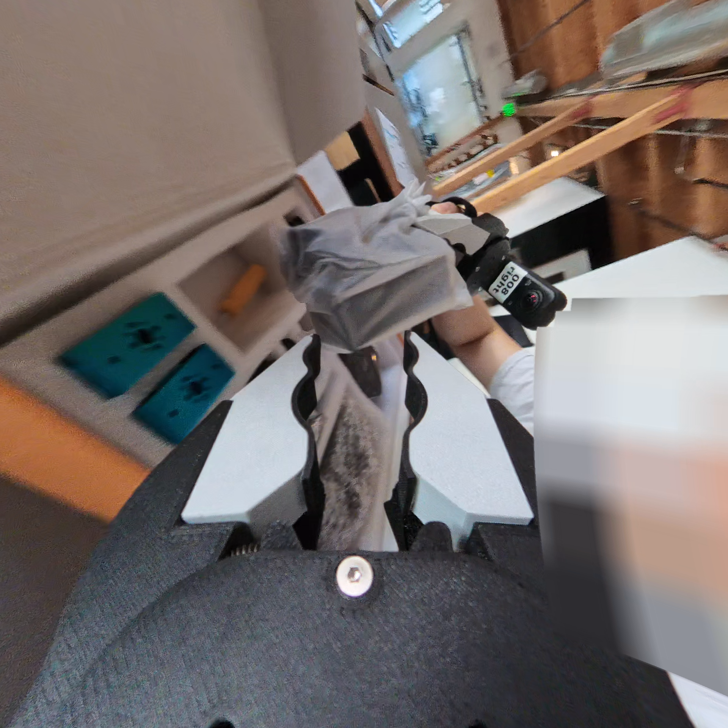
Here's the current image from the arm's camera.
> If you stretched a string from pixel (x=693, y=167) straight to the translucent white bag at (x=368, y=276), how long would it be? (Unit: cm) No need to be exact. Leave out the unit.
508
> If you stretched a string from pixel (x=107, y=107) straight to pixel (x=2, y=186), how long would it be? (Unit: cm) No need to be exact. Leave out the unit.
6
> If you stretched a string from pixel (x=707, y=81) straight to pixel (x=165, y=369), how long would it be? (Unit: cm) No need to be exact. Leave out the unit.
457
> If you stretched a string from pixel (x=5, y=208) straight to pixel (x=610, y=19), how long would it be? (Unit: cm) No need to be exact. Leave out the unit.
616
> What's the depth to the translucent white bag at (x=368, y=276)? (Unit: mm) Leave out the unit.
176
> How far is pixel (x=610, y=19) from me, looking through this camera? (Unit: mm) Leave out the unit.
3628
